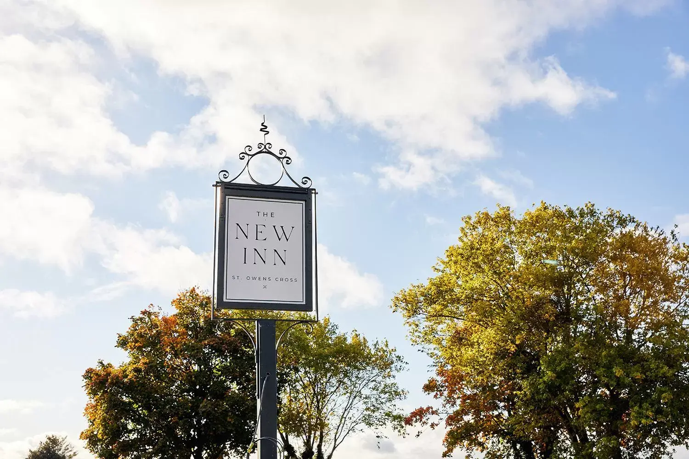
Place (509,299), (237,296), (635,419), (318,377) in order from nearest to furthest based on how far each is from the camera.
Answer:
(237,296) < (635,419) < (509,299) < (318,377)

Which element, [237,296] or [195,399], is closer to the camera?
[237,296]

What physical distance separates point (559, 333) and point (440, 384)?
5.74m

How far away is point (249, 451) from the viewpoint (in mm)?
7141

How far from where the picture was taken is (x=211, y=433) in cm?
2341

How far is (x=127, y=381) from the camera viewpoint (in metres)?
23.2

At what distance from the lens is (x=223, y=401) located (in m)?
23.1

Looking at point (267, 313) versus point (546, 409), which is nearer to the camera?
point (546, 409)

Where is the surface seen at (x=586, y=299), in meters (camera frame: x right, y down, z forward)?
(7.15, 2.07, 20.00)

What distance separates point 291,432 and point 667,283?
45.8ft

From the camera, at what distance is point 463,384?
2217cm

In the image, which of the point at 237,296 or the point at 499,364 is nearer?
the point at 237,296

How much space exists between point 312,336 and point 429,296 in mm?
6567

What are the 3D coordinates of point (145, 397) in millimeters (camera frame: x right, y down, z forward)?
(-6797, 5759, 23203)

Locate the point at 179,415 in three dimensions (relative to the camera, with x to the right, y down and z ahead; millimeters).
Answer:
(-5558, 6254, 22828)

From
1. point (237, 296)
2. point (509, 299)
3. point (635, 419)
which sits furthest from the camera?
point (509, 299)

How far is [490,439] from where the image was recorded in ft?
72.1

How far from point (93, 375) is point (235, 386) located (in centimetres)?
488

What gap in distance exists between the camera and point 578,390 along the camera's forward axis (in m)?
19.4

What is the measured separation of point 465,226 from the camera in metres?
22.7

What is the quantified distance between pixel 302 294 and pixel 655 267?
50.8 feet

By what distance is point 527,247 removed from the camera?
2138cm

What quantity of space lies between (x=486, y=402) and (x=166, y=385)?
11.0 meters
